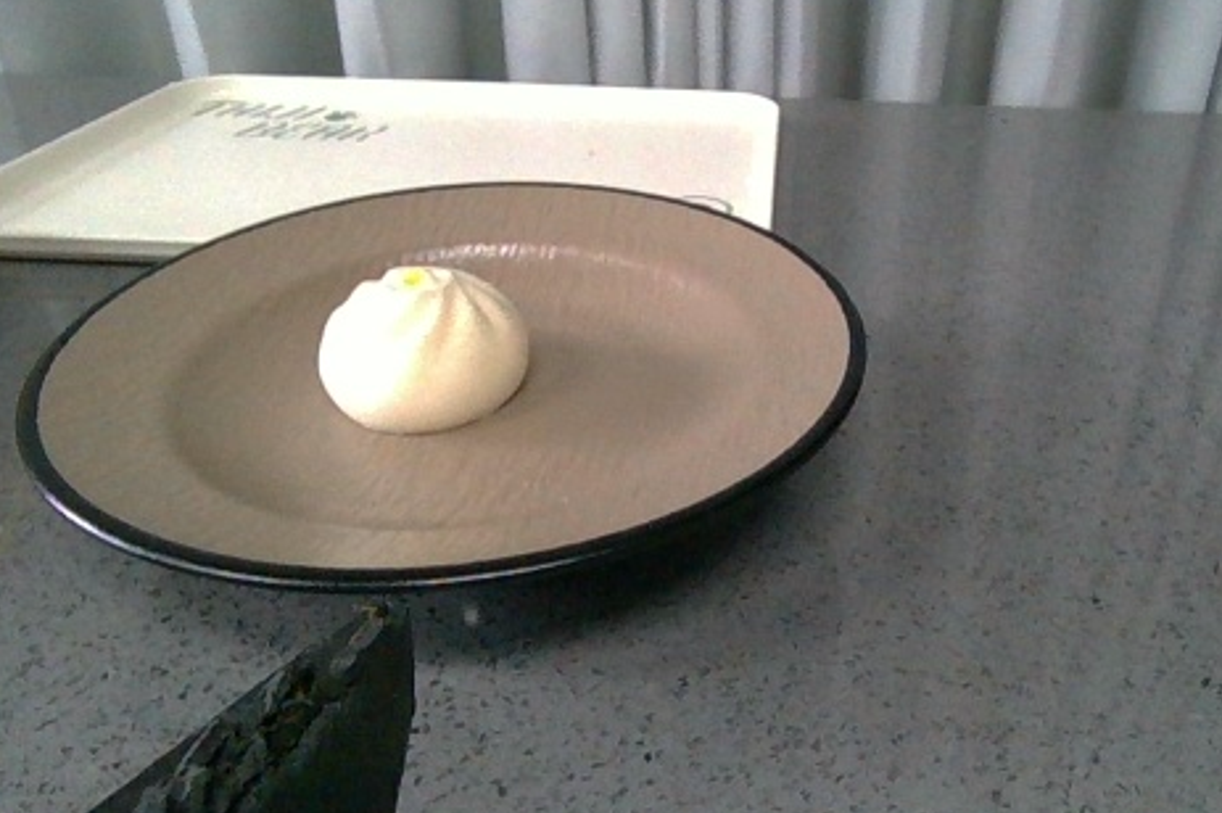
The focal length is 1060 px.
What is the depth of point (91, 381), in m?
0.278
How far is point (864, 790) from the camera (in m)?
0.226
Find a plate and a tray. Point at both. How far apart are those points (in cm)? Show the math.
Plate: at (698, 352), depth ≈ 33.8 cm
Tray: at (207, 159), depth ≈ 59.3 cm
Difference in the image plane ≈ 31.1 cm
Depth difference = 59.3 - 33.8 = 25.5 cm
Distance = √(difference in the image plane² + depth difference²) = √(31.1² + 25.5²) = 40.2 cm
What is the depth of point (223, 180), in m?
0.563
